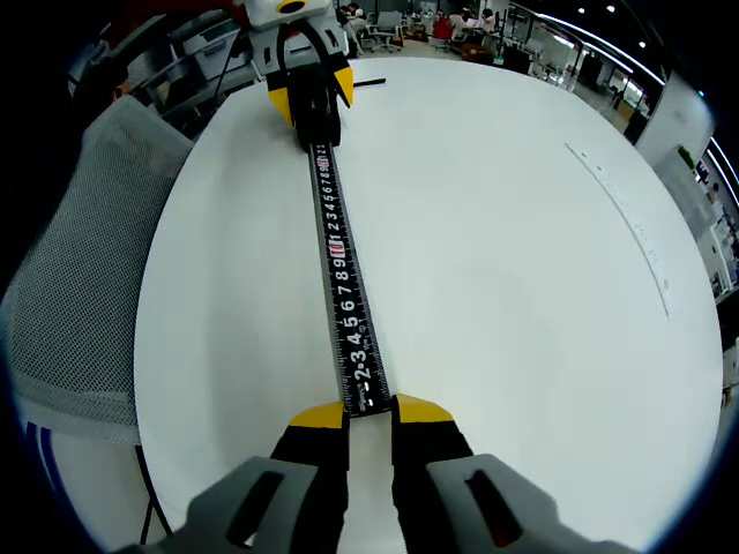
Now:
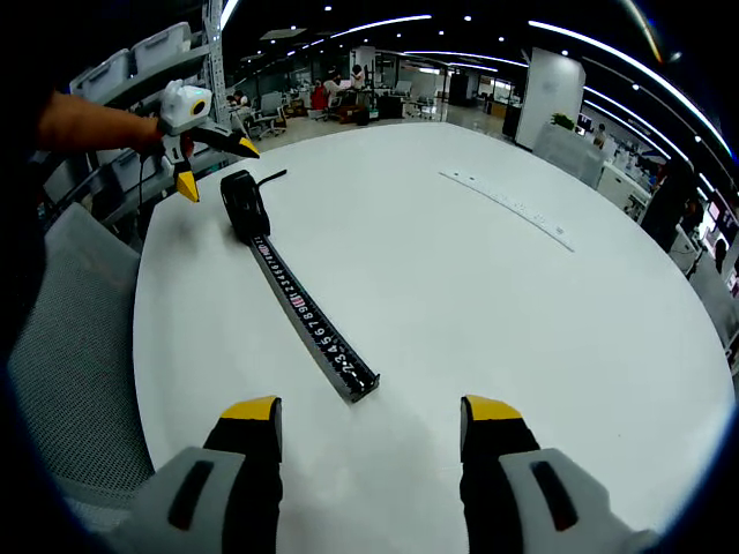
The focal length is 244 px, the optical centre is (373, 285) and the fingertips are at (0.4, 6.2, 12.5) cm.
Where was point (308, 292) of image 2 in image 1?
[354, 239]
